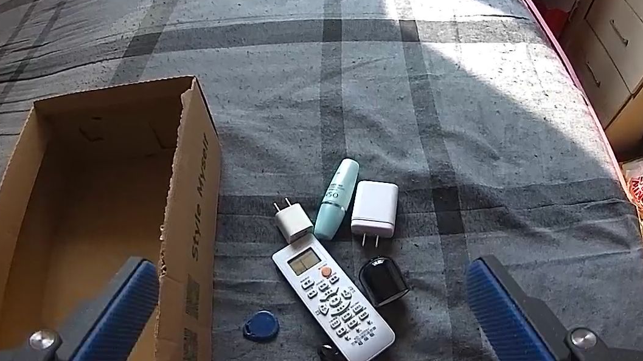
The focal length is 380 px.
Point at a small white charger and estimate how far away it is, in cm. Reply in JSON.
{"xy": [374, 211], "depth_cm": 35.6}
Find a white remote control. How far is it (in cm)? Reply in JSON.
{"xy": [344, 312], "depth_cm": 30.6}
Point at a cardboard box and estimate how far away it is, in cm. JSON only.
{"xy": [114, 175], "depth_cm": 41.4}
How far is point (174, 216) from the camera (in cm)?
26.3
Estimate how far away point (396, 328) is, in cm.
30.7
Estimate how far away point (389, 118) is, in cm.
44.1
